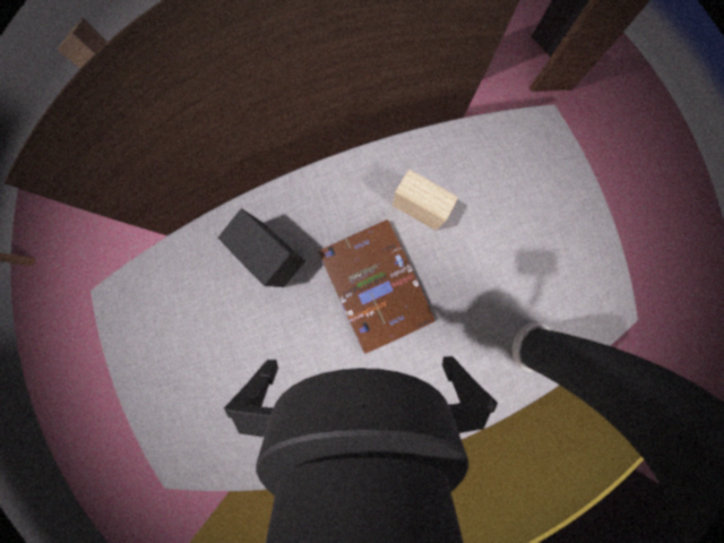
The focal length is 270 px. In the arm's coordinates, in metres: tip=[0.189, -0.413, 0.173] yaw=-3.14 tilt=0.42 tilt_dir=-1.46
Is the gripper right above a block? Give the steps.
Block: at (423, 200)
Where the gripper would land: (367, 321)
Gap right in the picture ~ 0.086 m
Gap up in the picture ~ 0.177 m
Picture right, in the arm's axes = (cos(yaw), sin(yaw)) = (cos(-3.14), sin(-3.14)) = (-1.000, -0.002)
Picture up, in the arm's axes = (-sin(yaw), cos(yaw)) = (0.002, -1.000)
Move = gap right * picture right + gap up * picture up = 0.086 * (-1.000, -0.002) + 0.177 * (0.002, -1.000) = (-0.086, -0.177) m
New position = tip + move = (0.189, -0.413) + (-0.086, -0.177) = (0.103, -0.590) m
Distance to move = sqrt((-0.086)**2 + (-0.177)**2) = 0.197 m
Lined up (within 0.02 m)? 0.197 >= 0.02, so no
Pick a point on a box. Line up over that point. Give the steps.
Box: at (260, 250)
Where the gripper would land: (367, 321)
Gap right in the picture ~ -0.147 m
Gap up in the picture ~ 0.105 m
Picture right, in the arm's axes = (cos(yaw), sin(yaw)) = (cos(-3.14), sin(-3.14)) = (-1.000, -0.002)
Picture up, in the arm's axes = (-sin(yaw), cos(yaw)) = (0.002, -1.000)
Move = gap right * picture right + gap up * picture up = -0.147 * (-1.000, -0.002) + 0.105 * (0.002, -1.000) = (0.147, -0.105) m
New position = tip + move = (0.189, -0.413) + (0.147, -0.105) = (0.336, -0.518) m
Distance to move = sqrt(0.147**2 + (-0.105)**2) = 0.181 m
Lined up before the move (within 0.02 m)? 0.181 >= 0.02, so no
